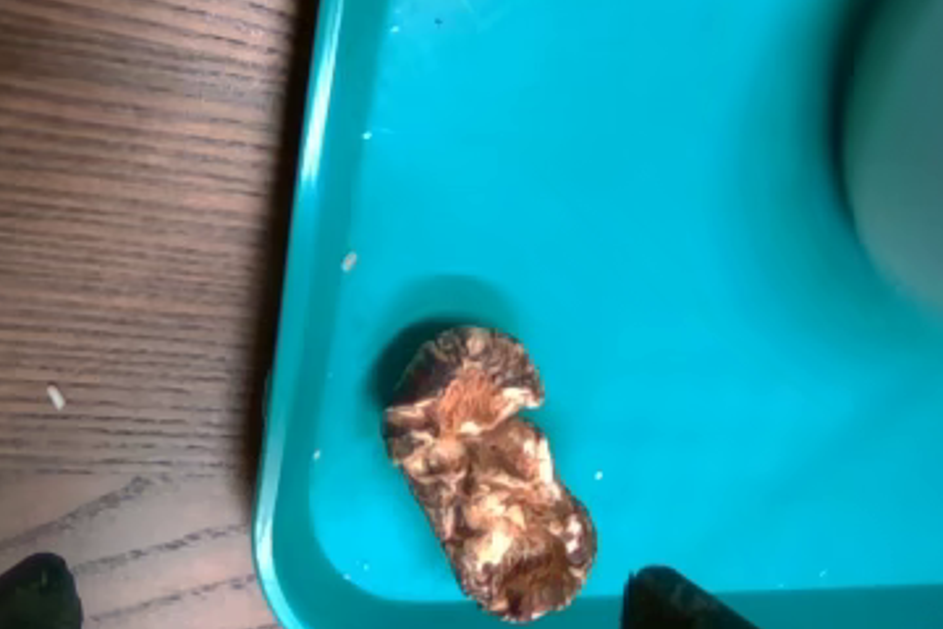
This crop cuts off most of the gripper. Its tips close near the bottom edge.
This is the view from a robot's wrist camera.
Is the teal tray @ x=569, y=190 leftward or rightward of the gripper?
right
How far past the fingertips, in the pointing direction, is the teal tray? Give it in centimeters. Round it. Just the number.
11
